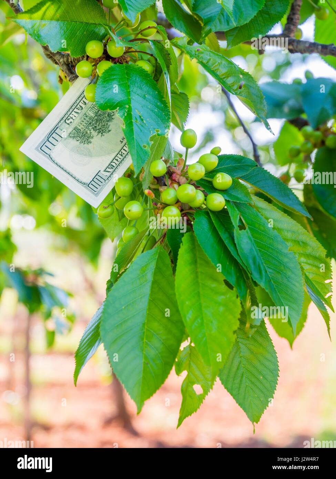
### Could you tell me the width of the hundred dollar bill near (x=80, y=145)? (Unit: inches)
2.6 in

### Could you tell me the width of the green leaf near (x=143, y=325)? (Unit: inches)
2.0 in

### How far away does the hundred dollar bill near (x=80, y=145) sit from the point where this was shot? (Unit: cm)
43.8 cm

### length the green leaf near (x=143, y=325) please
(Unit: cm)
9.7 cm

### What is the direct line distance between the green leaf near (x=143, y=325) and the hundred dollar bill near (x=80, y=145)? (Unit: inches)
5.8 in

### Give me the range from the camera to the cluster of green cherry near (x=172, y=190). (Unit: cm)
39.8 cm

